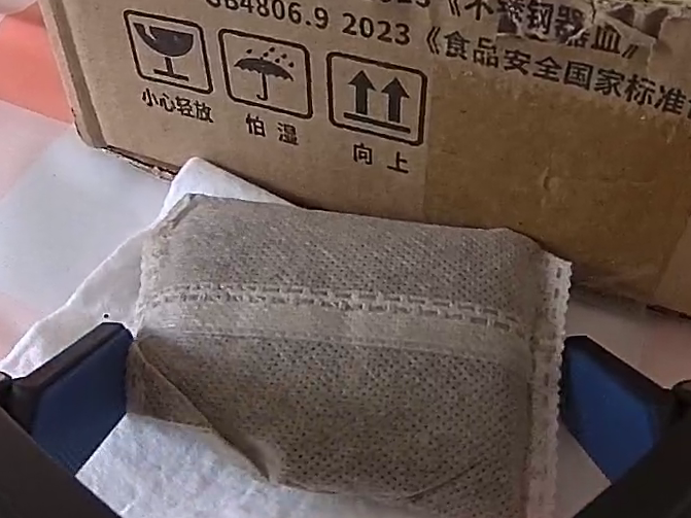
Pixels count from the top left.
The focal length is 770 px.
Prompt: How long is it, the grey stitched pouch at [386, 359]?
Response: 7.6 cm

